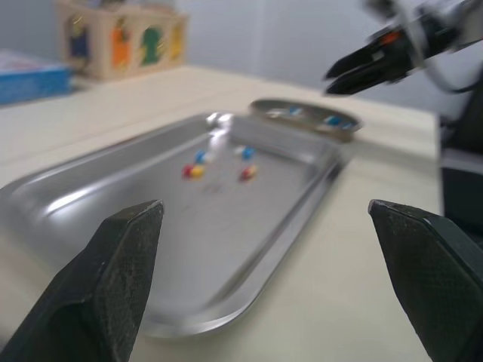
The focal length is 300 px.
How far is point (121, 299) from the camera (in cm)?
6.6
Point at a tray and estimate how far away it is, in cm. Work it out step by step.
Location: (294, 113)
Edge pixels: (254, 101), (356, 131)
Span in the image = √((356 - 254)² + (131 - 101)²) = 106 px
True span ≈ 17.2 cm
Distance from the camera = focal length × true span / span in the image = 300 × 17.2 / 106 = 48.7 cm
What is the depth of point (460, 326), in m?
0.061
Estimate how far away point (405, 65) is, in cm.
35.1
